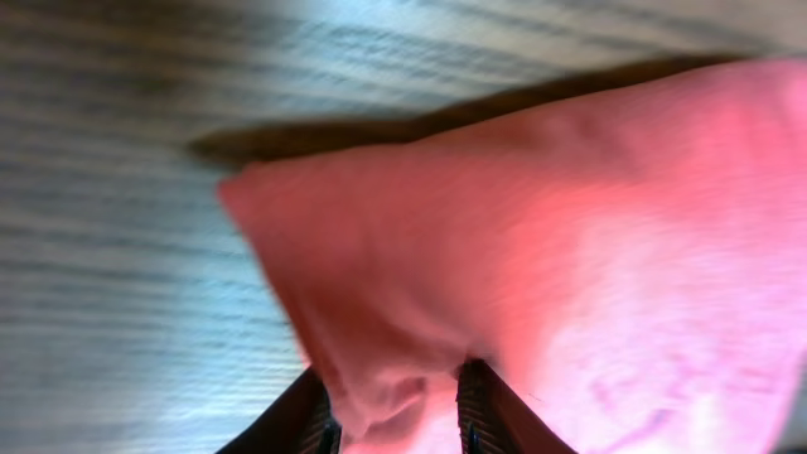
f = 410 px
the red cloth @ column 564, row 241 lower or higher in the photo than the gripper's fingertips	higher
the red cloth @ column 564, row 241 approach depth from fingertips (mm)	39
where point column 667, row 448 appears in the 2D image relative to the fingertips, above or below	below
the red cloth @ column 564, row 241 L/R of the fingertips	right
